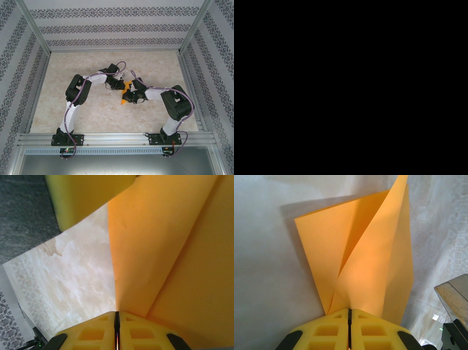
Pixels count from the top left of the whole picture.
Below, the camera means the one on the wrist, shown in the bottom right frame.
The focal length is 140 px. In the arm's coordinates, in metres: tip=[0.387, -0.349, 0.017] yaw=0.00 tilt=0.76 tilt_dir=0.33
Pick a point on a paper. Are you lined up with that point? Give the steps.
Paper: pixel (380, 266)
Where the gripper would land if lowered straight down: (347, 314)
Error right in the picture ≈ 0.029 m
Error up in the picture ≈ 0.029 m
Picture right, in the arm's axes = (cos(yaw), sin(yaw)) = (cos(0.00), sin(0.00)) = (1.000, 0.000)
Picture up, in the arm's axes = (-sin(yaw), cos(yaw)) = (0.000, 1.000)
Move = error right × picture right + error up × picture up = 0.029 × (1.000, 0.000) + 0.029 × (0.000, 1.000) = (0.029, 0.029) m
New position = tip + move = (0.387, -0.349) + (0.029, 0.029) = (0.416, -0.320) m
Distance to move = √(0.029² + 0.029²) = 0.041 m
Lined up (within 0.02 m)? 0.041 ≥ 0.02, so no
